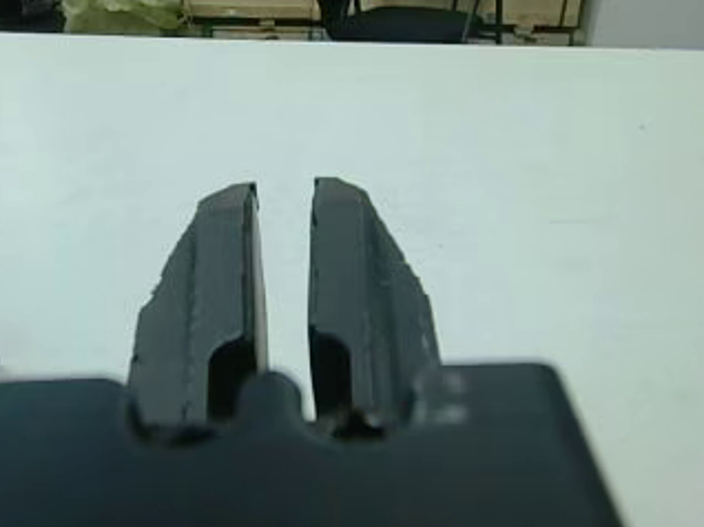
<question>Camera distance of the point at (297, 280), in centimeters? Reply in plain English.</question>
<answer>Along the camera's viewing axis, the point at (297, 280) is 27.9 cm out.</answer>
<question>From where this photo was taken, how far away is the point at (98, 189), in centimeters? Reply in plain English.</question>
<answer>In this image, the depth of the point at (98, 189) is roughly 36.7 cm.</answer>
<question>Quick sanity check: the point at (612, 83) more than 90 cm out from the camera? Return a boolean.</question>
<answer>false</answer>
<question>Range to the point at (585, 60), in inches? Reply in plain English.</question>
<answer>The distance from the camera to the point at (585, 60) is 24.5 in.</answer>
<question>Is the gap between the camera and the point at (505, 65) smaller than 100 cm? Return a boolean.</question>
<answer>true</answer>
